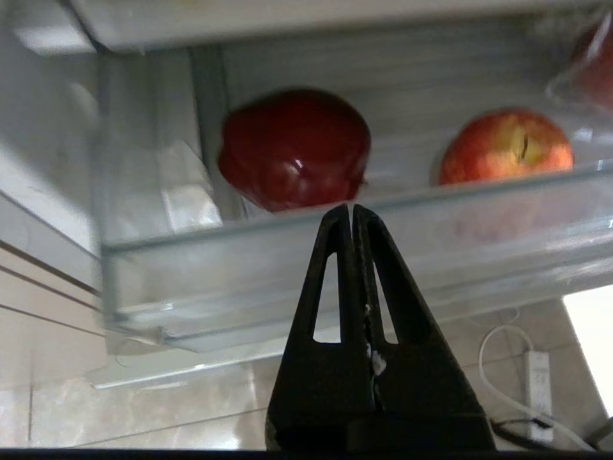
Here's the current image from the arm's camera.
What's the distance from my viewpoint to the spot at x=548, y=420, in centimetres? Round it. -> 104
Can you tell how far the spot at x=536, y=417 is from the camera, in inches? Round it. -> 41
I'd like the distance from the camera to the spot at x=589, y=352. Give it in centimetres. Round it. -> 112
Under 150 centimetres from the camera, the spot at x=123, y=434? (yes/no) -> yes
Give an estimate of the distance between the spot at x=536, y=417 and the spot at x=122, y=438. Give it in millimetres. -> 1014
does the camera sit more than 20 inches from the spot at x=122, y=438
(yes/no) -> yes
